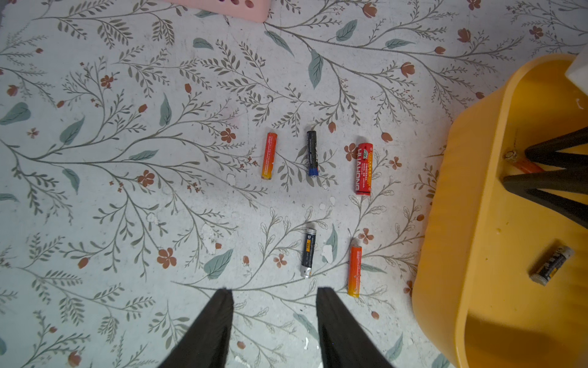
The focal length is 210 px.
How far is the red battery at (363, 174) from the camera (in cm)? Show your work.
True size ≈ 4.8 cm
Edges: (362, 194), (365, 143)
Size in pixels = √((365 - 362)² + (194 - 143)²) = 51 px
Distance = focal length · true size / size in pixels = 210 · 4.8 / 51 = 19.8 cm
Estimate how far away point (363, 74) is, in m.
0.221
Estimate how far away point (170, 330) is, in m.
0.193
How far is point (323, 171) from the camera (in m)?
0.211
